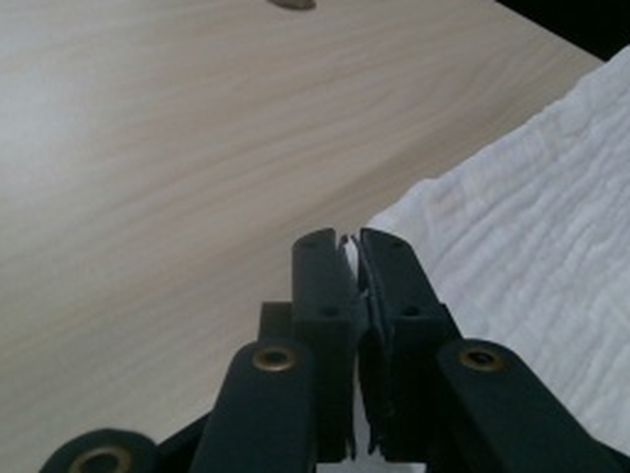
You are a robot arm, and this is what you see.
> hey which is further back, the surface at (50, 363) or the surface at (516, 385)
the surface at (50, 363)
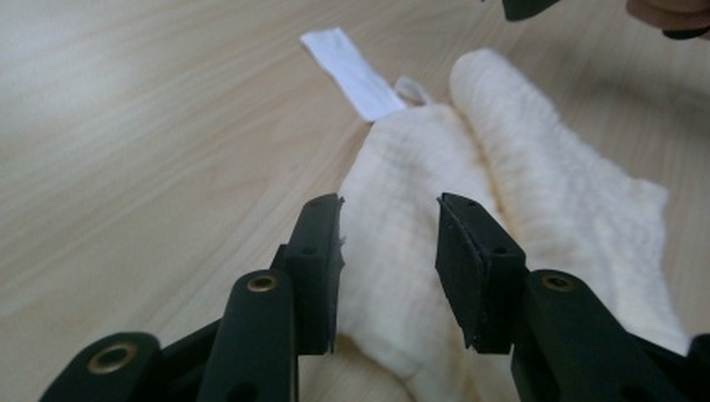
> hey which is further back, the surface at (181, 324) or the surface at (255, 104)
the surface at (255, 104)
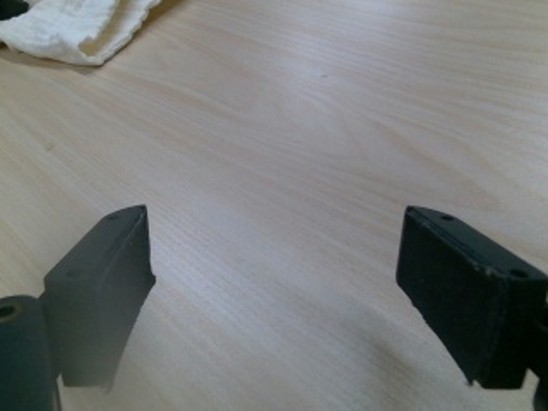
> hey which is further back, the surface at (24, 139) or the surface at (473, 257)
the surface at (24, 139)
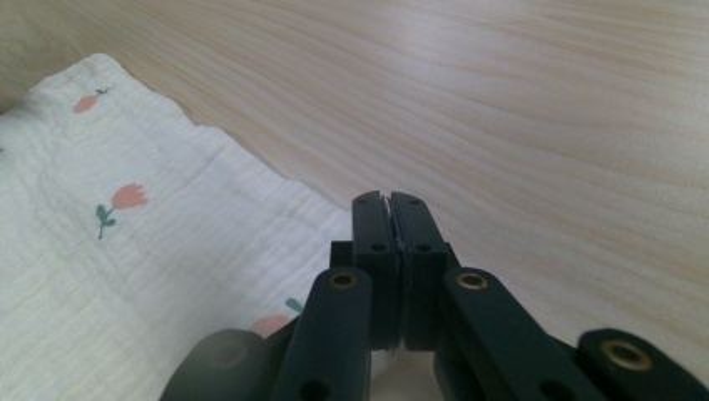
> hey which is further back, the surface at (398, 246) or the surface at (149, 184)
the surface at (149, 184)
